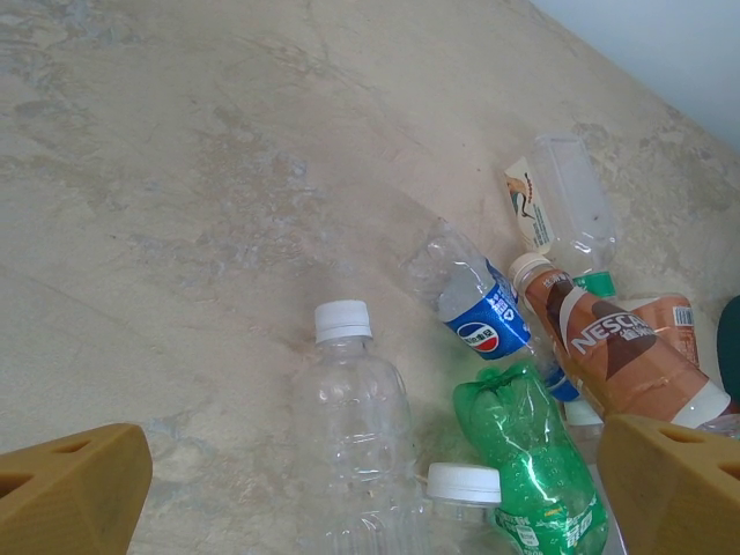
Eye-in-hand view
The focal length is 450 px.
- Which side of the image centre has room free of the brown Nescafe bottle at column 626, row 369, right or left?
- Left
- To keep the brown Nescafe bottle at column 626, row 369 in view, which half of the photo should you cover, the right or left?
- Left
